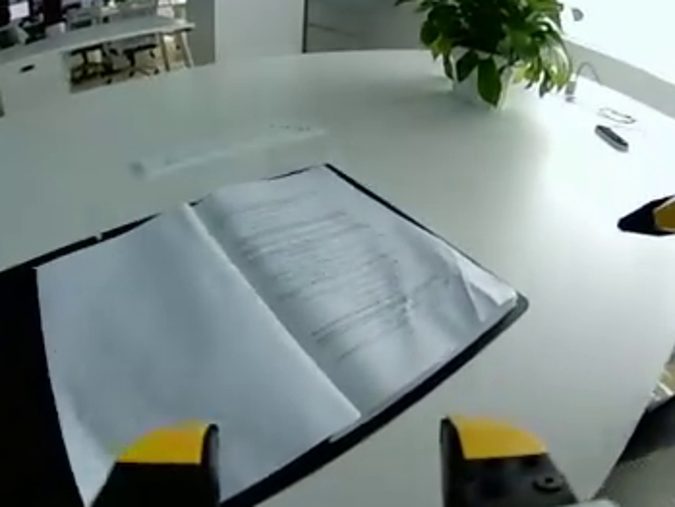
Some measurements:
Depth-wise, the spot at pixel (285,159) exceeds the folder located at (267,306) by 22.8 cm.
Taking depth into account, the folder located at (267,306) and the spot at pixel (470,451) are 24.0 cm apart.
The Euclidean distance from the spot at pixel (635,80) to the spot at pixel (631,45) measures 20.6 cm.
